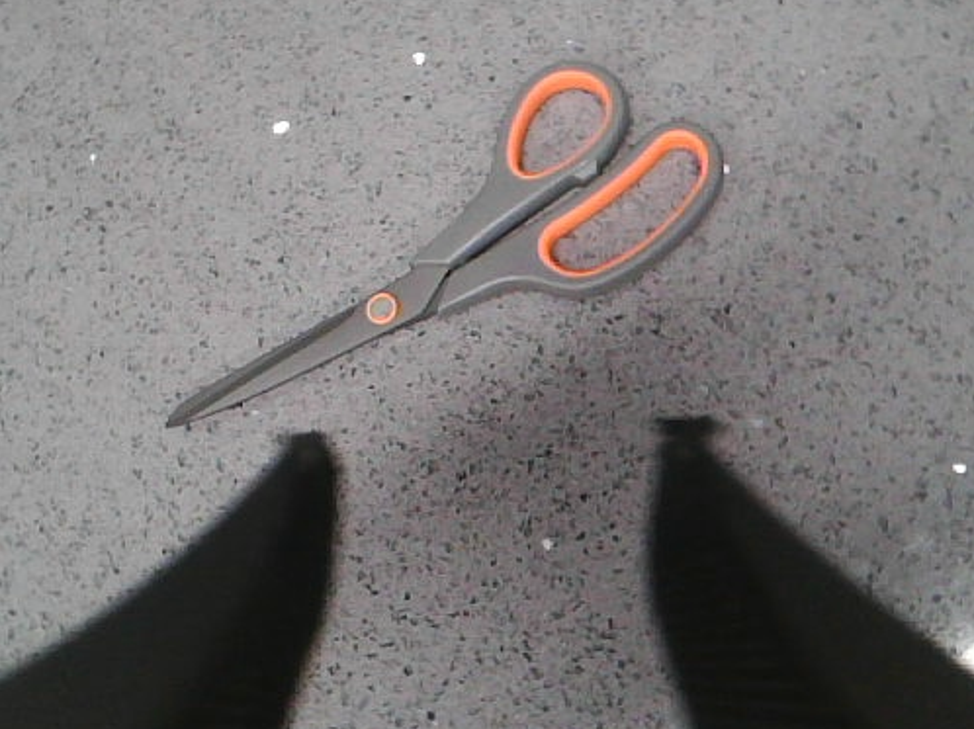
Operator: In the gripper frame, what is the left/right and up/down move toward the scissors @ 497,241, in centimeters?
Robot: Right: 0.3 centimeters, down: 4.5 centimeters.
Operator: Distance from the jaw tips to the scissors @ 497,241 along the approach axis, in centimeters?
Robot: About 20.4 centimeters.
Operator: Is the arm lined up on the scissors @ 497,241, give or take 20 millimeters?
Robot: No.
